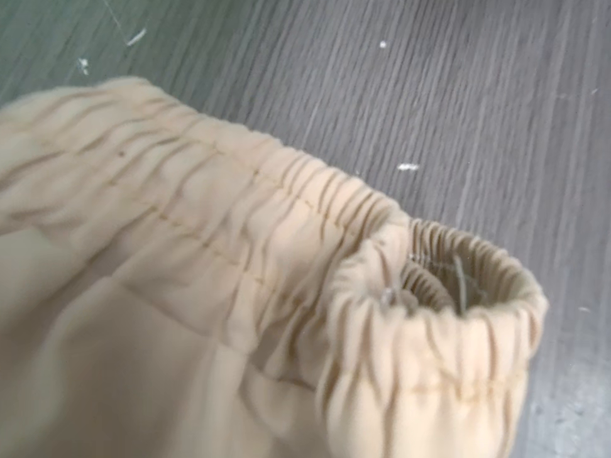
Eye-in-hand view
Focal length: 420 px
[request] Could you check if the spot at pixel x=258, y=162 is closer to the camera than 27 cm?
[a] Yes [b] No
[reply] a
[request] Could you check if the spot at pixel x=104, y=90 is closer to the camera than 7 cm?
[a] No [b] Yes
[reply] a
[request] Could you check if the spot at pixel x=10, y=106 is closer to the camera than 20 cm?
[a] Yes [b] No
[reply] a
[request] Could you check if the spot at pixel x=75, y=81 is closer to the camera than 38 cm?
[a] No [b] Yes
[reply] b
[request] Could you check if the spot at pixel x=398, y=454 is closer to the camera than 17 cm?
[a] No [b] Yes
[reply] b
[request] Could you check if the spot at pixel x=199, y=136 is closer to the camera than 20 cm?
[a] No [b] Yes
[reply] b
